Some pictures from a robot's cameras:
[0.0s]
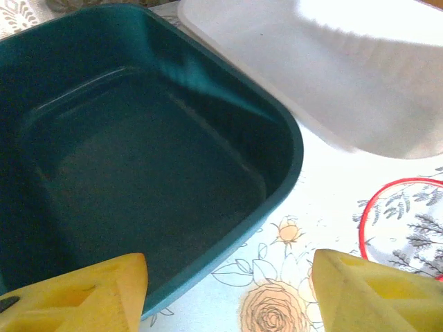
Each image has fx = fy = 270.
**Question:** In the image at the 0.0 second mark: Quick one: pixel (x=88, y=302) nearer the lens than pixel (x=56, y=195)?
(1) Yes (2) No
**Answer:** 1

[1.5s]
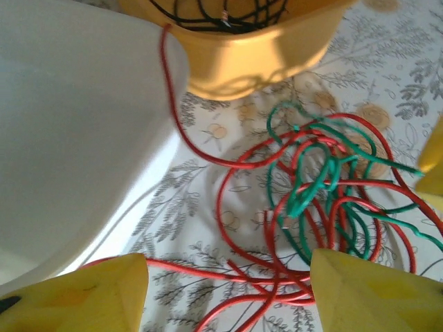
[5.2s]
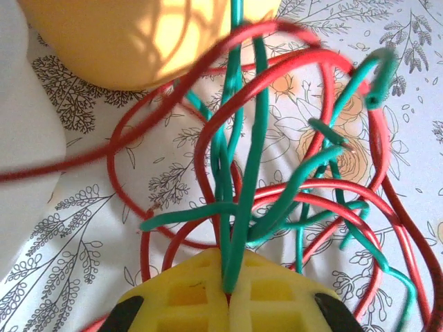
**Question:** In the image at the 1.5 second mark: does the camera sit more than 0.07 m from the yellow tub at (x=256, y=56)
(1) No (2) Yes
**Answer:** 2

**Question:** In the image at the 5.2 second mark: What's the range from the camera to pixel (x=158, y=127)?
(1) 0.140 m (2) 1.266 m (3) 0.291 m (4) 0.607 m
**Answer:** 1

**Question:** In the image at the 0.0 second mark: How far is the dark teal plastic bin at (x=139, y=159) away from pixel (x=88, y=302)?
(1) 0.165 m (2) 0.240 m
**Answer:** 1

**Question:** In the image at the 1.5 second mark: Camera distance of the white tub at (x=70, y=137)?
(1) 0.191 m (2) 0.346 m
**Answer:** 1

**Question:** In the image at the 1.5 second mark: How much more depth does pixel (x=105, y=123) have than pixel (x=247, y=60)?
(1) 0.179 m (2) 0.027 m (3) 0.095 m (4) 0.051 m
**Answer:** 2

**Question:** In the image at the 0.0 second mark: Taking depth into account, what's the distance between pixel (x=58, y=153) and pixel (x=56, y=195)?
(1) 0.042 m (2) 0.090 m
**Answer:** 1

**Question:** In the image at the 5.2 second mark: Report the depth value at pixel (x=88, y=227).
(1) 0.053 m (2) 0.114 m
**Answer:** 2

